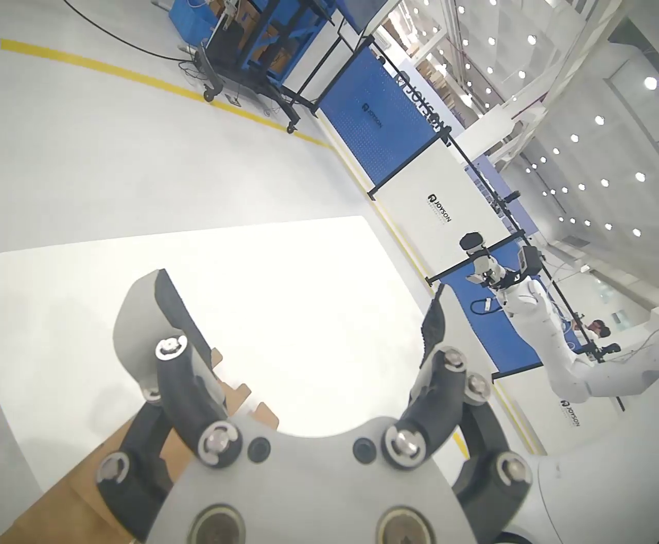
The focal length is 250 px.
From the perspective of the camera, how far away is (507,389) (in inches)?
126.71

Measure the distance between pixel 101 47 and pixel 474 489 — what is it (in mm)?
2340

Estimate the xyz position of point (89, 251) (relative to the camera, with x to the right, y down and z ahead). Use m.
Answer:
(-0.257, -0.029, 0.268)

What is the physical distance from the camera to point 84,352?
0.746 feet

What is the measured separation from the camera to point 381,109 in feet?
10.036

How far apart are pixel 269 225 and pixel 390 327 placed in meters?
0.450

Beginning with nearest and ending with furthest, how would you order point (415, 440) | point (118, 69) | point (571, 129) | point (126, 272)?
point (415, 440)
point (126, 272)
point (118, 69)
point (571, 129)

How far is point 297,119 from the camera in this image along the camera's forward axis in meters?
2.569

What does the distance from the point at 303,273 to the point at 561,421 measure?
4015 mm

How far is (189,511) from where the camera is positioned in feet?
0.156

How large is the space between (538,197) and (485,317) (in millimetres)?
5252

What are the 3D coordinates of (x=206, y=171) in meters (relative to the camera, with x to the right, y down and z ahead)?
(-0.636, -0.617, 1.428)

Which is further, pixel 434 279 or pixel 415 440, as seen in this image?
pixel 434 279

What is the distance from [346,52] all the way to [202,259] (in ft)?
12.484

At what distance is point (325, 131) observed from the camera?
11.555ft

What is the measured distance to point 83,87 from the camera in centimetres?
111.0

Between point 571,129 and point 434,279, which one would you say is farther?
point 571,129

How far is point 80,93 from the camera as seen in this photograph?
108.4 centimetres

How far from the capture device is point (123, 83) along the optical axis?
1.313m

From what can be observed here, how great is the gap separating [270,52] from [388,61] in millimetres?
1572

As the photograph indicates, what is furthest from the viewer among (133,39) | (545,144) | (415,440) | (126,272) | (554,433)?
(545,144)

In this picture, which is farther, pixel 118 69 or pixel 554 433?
pixel 554 433

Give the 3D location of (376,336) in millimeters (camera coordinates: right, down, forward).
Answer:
(159, 153, 636)
